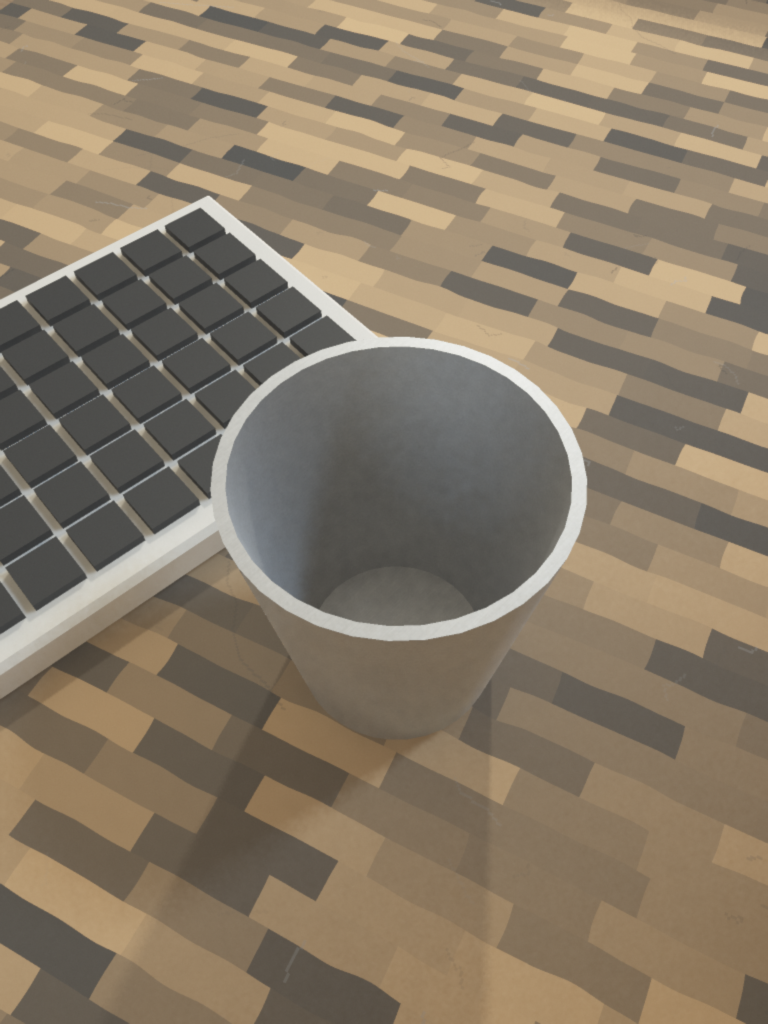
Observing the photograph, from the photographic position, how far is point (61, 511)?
0.862 ft

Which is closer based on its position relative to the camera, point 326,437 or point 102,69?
point 326,437

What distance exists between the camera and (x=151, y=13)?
0.452 m

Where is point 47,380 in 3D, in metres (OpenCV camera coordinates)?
(-0.108, -0.042, 0.292)

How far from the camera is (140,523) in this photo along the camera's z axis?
0.866ft

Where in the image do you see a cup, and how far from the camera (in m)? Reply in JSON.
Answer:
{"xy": [398, 521], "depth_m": 0.252}

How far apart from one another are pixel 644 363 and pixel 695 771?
145 millimetres

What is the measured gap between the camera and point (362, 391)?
0.710 ft

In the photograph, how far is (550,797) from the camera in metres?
0.233

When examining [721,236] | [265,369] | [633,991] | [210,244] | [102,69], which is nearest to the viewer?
[633,991]

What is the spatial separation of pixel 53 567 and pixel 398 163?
230 millimetres

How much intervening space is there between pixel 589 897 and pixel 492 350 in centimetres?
18.2

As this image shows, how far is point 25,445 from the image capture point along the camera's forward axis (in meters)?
0.277

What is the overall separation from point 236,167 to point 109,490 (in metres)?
0.179

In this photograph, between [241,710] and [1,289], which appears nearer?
[241,710]

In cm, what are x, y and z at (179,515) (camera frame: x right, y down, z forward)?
(-6.0, 0.1, 26.4)

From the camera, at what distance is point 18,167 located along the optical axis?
0.382 metres

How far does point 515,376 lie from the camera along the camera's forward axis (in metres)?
0.203
